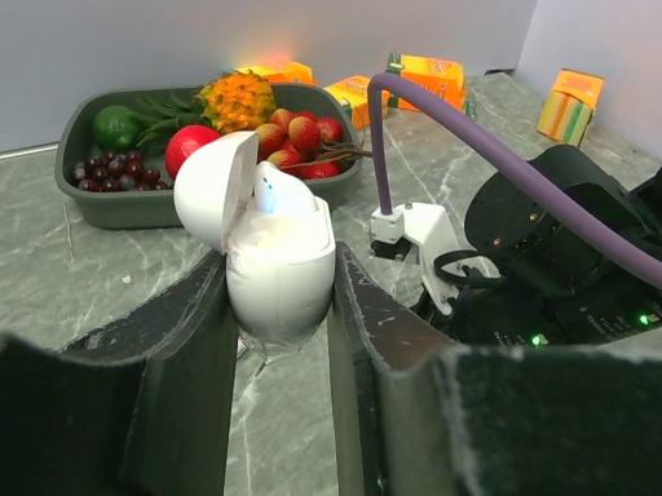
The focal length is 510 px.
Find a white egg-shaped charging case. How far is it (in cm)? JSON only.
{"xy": [251, 212], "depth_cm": 12.8}
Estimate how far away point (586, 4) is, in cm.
86.5
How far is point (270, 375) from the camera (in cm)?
43.5
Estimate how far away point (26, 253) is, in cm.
53.3
